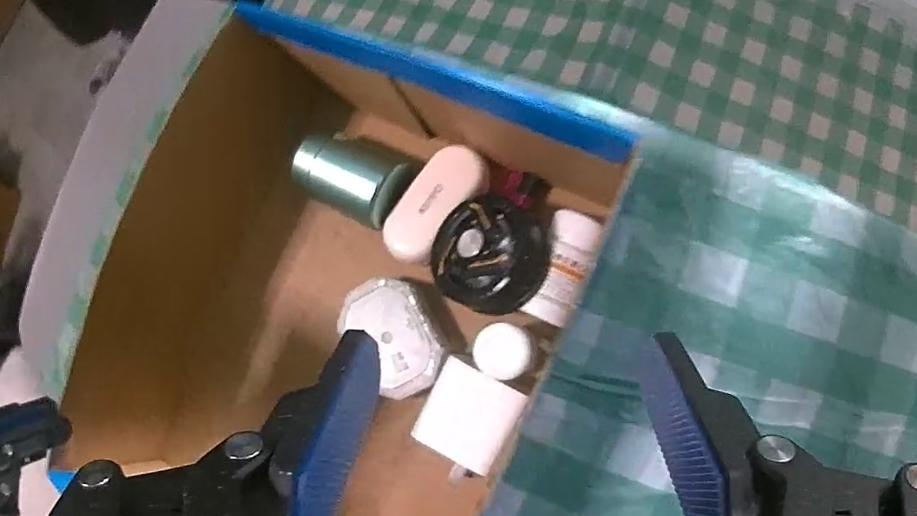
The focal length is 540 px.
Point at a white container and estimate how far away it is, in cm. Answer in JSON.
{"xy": [576, 236], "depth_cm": 27.4}
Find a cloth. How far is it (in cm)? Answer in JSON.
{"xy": [678, 29], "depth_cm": 68.6}
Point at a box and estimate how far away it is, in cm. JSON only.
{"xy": [186, 290], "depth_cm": 29.4}
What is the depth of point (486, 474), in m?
0.25
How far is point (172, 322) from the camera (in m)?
0.29
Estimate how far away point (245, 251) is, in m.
0.33
